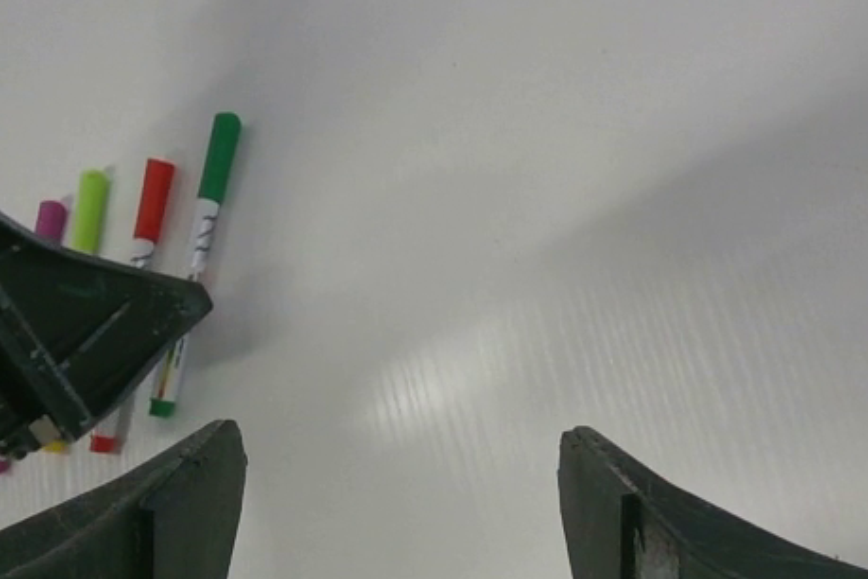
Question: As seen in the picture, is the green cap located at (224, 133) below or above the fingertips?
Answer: above

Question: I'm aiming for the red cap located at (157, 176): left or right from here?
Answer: left

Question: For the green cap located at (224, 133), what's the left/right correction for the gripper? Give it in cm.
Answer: left 9.2 centimetres

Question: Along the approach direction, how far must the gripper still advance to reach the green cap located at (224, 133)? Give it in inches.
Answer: ~8.2 inches

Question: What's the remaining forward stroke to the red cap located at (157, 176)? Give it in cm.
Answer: ~20.3 centimetres

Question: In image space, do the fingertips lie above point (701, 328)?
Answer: no

